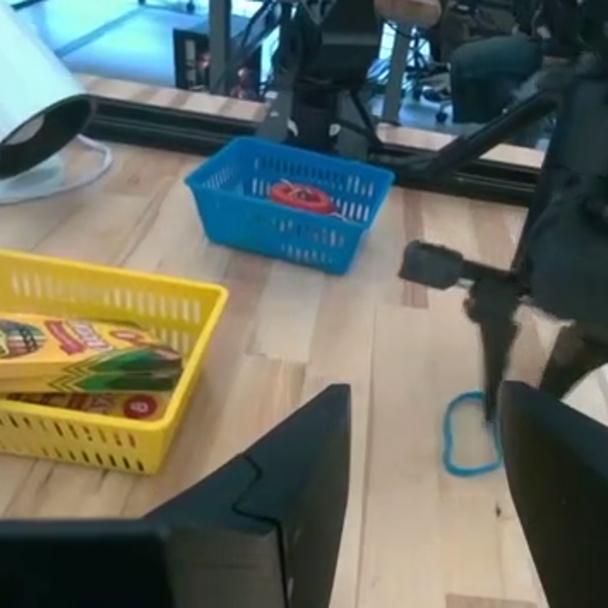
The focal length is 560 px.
Prompt: The blue bin at (250, 225) — depth in millimeters? Just the number.
Response: 450

Prompt: Q: how far are the fingertips from the yellow bin at (4, 280) in millimeters? Just the number.
Response: 332

Prompt: Find the left/right offset of the blue bin at (250, 225) relative to the tips of the gripper. I need it in millimeters. Just the number. Count left as positive.
Response: 118

